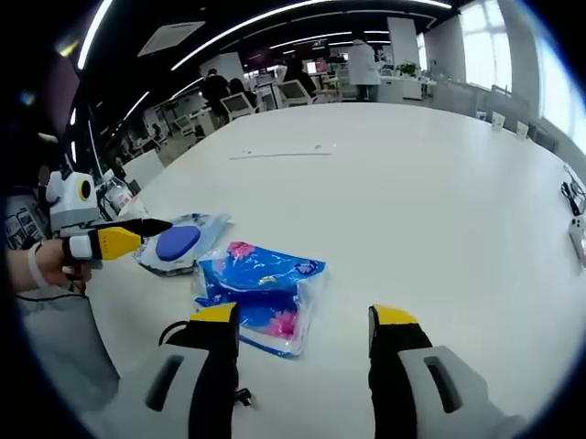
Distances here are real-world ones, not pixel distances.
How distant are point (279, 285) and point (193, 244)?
7.48 inches

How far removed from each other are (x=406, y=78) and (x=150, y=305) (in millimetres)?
3724

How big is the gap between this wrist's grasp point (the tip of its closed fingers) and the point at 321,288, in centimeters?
6.4

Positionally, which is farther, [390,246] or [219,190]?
[219,190]

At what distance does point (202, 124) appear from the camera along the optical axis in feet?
11.588

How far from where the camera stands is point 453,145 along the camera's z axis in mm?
354

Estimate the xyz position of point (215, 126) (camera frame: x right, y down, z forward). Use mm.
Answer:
(-1880, -2085, 3509)

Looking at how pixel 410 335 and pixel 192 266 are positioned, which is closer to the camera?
pixel 410 335

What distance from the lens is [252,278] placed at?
0.200 meters

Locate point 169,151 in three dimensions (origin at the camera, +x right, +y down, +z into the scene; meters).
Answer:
(-3.399, -1.832, 3.848)

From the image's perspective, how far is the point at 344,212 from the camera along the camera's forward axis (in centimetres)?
26.3

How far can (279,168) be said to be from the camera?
1.291 ft

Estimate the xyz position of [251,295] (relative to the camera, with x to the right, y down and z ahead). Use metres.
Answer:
(-0.049, 0.071, 0.173)

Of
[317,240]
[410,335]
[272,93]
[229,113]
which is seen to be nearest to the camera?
[410,335]

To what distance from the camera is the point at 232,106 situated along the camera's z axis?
238.6cm

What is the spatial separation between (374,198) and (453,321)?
200 mm

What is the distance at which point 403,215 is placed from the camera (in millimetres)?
236

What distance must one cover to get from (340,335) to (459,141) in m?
0.565

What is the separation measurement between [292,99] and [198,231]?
107.82 inches

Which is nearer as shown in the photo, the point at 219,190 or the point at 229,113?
the point at 219,190

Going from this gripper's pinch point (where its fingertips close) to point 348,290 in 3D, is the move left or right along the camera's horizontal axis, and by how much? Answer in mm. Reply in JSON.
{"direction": "right", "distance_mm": 35}

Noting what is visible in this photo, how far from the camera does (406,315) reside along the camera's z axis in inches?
3.20

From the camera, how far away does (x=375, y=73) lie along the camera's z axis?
6.269 feet

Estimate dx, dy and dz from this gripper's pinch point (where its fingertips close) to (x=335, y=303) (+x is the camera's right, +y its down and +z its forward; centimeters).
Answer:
(2.1, 2.4, 4.8)

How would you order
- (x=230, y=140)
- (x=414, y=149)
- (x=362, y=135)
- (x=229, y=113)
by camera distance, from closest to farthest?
1. (x=414, y=149)
2. (x=362, y=135)
3. (x=230, y=140)
4. (x=229, y=113)

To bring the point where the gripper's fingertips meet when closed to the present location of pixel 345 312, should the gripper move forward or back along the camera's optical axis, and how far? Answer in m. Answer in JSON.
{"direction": "forward", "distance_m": 0.039}

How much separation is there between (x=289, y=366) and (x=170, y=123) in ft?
20.079
